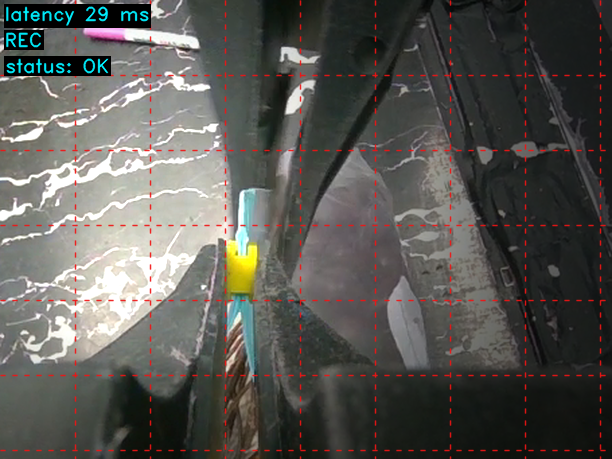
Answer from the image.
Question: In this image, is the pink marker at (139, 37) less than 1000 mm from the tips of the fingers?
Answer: Yes.

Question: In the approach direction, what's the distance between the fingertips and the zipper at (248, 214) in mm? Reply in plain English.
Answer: Depth-wise, along the approach, the zipper at (248, 214) lies in front of the fingers by 15 mm.

